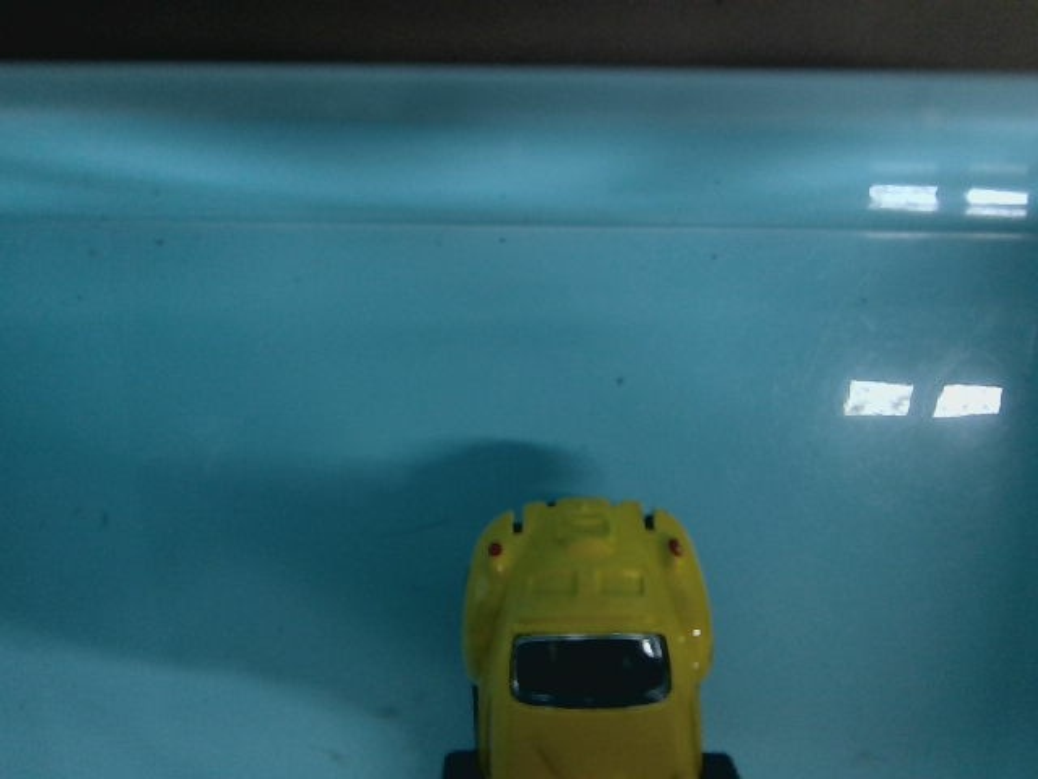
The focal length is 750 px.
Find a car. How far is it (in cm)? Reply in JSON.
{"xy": [586, 666], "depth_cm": 11.5}
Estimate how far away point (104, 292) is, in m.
0.162
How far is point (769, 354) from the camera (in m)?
0.162
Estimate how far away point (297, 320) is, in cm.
16.2
